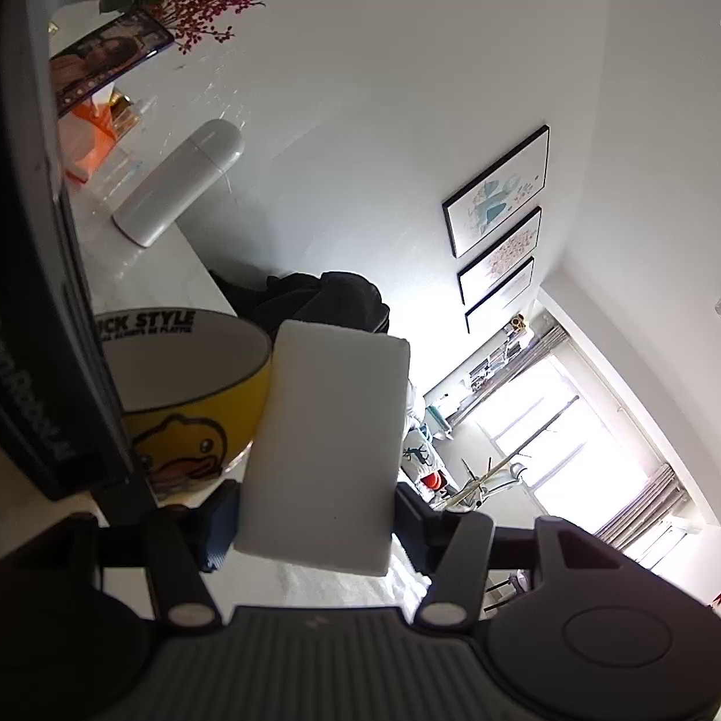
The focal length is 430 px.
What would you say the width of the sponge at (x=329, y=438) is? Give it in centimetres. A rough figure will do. Maybe 5 cm.
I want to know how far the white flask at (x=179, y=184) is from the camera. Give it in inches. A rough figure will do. Looks like 18 in.
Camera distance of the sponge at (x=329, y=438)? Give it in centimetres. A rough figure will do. I'd estimate 15 cm.
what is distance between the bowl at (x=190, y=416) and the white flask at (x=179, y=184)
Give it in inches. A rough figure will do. Around 17 in.
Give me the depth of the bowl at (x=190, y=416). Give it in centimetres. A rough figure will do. Around 14 cm.
